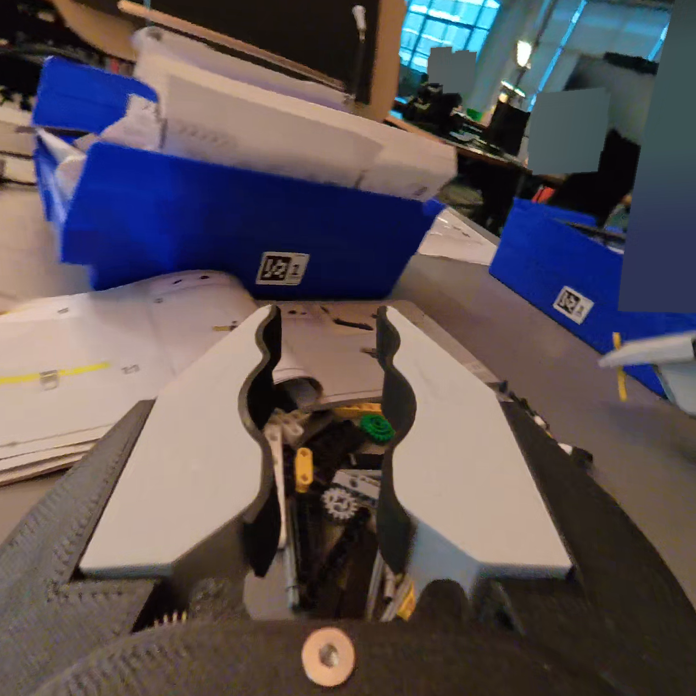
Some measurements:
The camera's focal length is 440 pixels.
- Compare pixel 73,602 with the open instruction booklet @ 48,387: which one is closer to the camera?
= pixel 73,602
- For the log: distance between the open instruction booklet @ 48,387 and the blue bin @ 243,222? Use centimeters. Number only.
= 15.8
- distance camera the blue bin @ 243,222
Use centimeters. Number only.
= 30.3
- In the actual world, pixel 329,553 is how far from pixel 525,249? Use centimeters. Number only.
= 50.9
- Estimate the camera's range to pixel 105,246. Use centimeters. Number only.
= 26.6
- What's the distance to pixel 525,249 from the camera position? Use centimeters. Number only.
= 58.3
